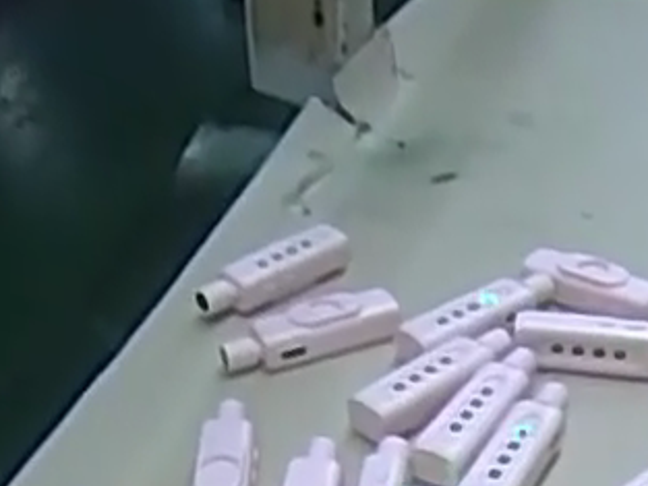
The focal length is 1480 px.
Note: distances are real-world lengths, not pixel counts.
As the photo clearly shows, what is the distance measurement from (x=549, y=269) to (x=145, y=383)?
5.22 inches

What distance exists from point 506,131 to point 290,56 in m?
0.091

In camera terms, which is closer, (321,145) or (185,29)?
(321,145)

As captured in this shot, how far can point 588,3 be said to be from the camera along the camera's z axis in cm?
72.9

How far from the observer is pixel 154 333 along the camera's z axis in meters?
0.475

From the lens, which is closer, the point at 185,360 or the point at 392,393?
the point at 392,393

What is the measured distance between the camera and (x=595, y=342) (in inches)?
17.18

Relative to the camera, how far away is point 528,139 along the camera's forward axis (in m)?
0.591

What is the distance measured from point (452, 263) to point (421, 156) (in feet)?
0.165

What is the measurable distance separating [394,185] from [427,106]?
0.202 feet

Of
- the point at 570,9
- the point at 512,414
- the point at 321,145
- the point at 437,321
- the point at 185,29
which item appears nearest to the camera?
the point at 512,414

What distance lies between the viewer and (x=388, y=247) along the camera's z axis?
0.550m

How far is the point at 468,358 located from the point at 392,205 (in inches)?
5.28

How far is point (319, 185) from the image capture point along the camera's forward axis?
0.553m

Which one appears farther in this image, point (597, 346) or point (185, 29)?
point (185, 29)

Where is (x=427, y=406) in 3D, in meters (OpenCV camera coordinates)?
(0.029, 0.046, 0.418)

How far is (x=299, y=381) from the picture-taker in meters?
0.450

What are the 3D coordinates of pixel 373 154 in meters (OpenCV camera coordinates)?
(0.019, -0.034, 0.575)

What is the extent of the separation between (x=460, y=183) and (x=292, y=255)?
0.096 metres

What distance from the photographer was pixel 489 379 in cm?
42.2

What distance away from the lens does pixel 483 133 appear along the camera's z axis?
592 millimetres

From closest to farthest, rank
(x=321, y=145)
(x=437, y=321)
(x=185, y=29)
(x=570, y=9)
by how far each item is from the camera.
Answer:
1. (x=437, y=321)
2. (x=321, y=145)
3. (x=570, y=9)
4. (x=185, y=29)

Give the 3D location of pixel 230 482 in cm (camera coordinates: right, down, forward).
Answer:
(-2.4, 6.3, 38.7)
